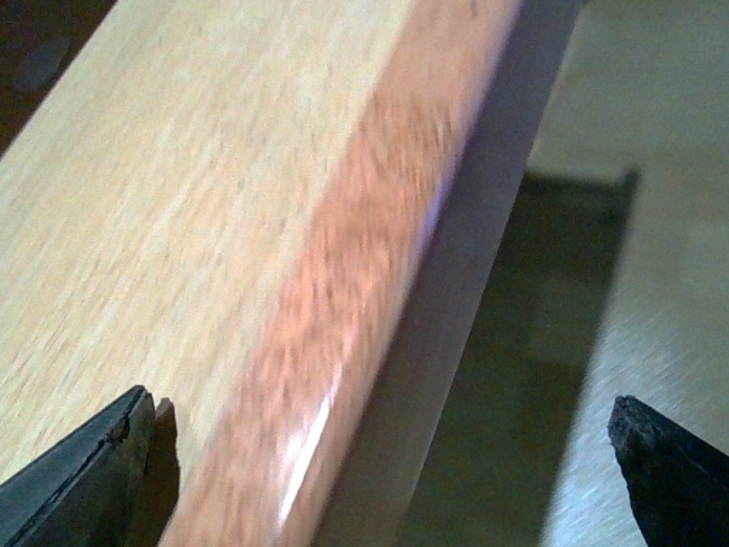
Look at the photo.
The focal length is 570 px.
As far as I can tell, point x=370, y=363 is 7.7 centimetres from the camera.
As far as I can tell, point x=674, y=496 is 8.8 centimetres from the camera.
As far as I can tell, point x=331, y=13 is 13.6 centimetres from the camera.
As far as I can tell, point x=276, y=497 is 7.1 centimetres from the camera.
As far as I can tell, point x=458, y=77 is 9.6 centimetres from the camera.
As far as I can tell, point x=161, y=195 is 12.5 centimetres from the camera.
